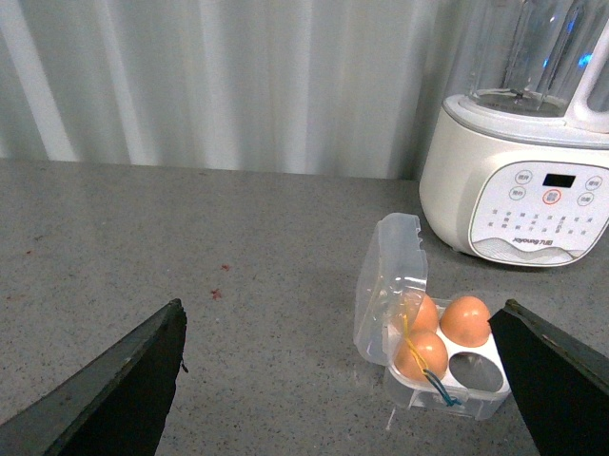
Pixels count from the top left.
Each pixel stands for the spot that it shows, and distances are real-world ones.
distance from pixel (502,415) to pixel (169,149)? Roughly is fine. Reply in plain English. Somewhere around 64 centimeters.
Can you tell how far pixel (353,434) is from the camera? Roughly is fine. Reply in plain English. Maybe 29 centimeters.
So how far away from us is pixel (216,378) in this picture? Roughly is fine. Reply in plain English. About 32 centimeters from the camera.
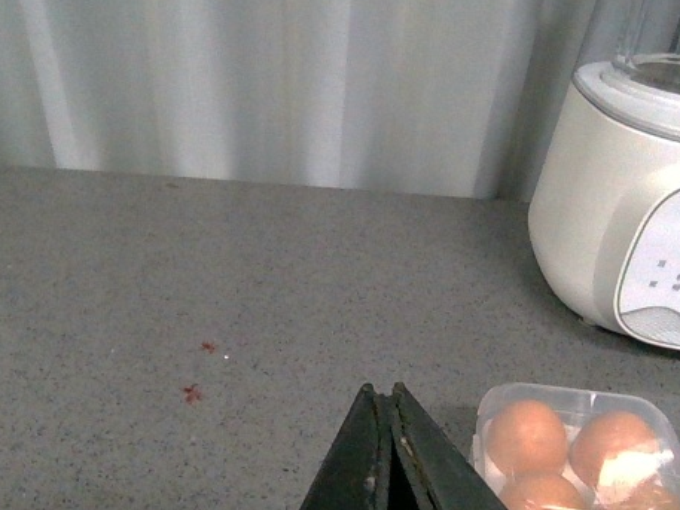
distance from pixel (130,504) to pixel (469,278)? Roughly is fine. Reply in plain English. Somewhere around 33 centimeters.
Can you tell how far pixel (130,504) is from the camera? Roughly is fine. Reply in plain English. Maybe 31 centimeters.
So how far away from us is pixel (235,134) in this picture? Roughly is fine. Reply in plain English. About 65 centimeters from the camera.
